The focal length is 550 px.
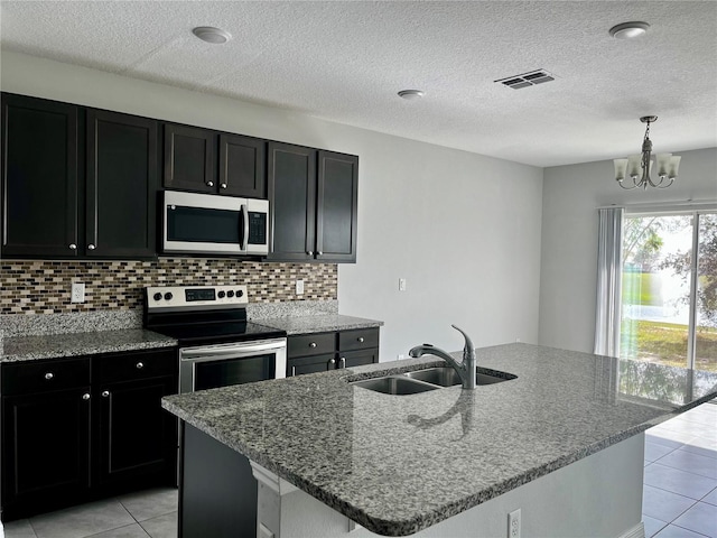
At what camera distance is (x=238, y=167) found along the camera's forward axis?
3.58 m

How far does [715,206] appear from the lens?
5215 millimetres

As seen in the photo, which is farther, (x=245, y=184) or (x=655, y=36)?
(x=245, y=184)

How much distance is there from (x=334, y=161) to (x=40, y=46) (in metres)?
1.96

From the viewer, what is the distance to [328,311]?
4.52 metres

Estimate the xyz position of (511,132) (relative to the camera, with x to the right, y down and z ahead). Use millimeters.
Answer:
(1337, -1190, 4777)

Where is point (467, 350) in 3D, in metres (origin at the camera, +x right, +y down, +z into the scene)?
(0.43, 0.32, 2.17)

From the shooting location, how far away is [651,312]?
578 centimetres

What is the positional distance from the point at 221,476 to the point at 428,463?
82 centimetres

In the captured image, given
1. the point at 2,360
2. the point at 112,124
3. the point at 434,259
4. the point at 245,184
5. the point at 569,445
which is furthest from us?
the point at 434,259

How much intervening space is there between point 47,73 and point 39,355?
167 centimetres

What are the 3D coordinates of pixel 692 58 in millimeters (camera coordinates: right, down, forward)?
(1804, -1133, 2947)

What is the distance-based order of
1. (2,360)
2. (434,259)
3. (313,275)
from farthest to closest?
(434,259)
(313,275)
(2,360)

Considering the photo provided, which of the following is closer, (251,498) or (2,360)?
(251,498)

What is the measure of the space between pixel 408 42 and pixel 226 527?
2.34 m

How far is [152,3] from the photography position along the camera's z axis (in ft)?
7.89

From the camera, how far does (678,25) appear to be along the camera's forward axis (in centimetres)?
253

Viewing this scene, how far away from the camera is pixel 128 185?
3137 mm

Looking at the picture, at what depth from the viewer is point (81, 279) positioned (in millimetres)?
3293

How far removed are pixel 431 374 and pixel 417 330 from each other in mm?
2682

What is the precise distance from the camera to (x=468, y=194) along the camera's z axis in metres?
5.73

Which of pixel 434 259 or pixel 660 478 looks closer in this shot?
pixel 660 478

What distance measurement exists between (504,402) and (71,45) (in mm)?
2837
